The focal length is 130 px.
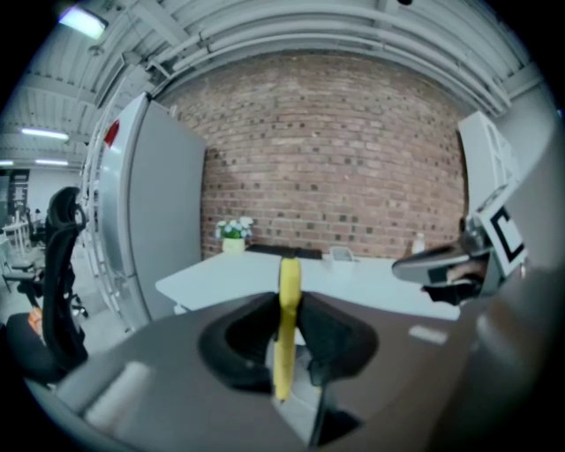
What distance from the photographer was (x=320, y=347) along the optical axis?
6.4 cm

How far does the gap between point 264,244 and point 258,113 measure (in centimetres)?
91.2

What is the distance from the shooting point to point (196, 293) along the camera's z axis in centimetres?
32.1

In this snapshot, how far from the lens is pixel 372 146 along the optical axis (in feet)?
2.170

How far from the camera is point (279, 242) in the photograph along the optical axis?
32.48 inches

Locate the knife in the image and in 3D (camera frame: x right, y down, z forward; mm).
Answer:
[287,326], at (3, 82, 94)

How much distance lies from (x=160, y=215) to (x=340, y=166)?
102.5 cm

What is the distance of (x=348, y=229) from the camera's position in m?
0.744

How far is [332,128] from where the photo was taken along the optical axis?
69.2 cm

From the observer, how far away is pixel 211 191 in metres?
0.873

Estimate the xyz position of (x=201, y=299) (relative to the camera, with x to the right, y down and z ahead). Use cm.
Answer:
(-22.1, 19.8, 30.1)

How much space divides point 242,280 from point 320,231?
0.525m

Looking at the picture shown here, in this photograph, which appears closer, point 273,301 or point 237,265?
point 273,301

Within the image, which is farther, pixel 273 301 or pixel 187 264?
pixel 187 264

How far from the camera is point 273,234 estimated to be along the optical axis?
82.7cm

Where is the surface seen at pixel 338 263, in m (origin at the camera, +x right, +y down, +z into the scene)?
(0.220, 0.147, 0.498)

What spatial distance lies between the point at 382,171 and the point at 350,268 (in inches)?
24.91

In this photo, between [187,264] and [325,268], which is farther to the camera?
[187,264]
